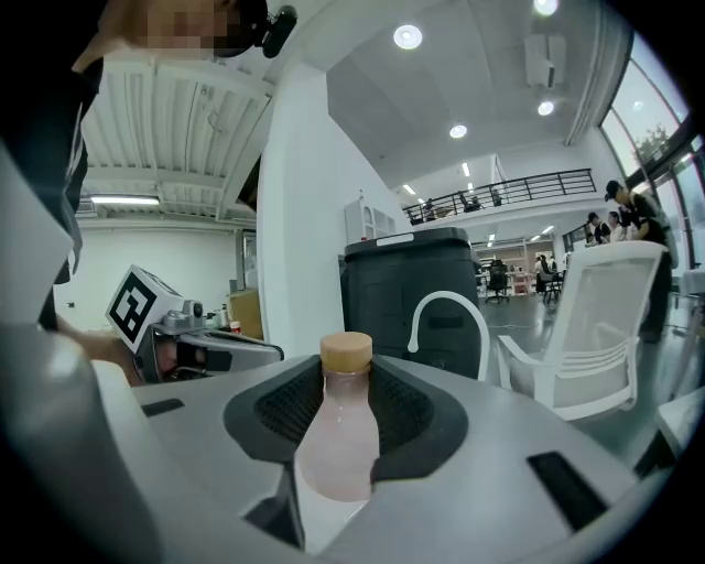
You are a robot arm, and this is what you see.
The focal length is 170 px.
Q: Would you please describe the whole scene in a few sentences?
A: In the foreground, a grey gripper with black pads is holding a bottle with a tan cap. Behind it are a large dark bin-like container, a white mesh-backed chair and, to the left, a person beside a device with a black-and-white marker cube. Further back, people stand near tall windows in a high-ceilinged room with a railed upper level.
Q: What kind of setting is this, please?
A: A large, bright indoor workspace
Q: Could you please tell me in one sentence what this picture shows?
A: A gripper with dark textured pads holds a small bottle with a tan cap in a bright indoor space, with a white chair and several people in the background.
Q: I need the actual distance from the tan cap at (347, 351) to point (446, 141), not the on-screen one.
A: Roughly 19.3 ft
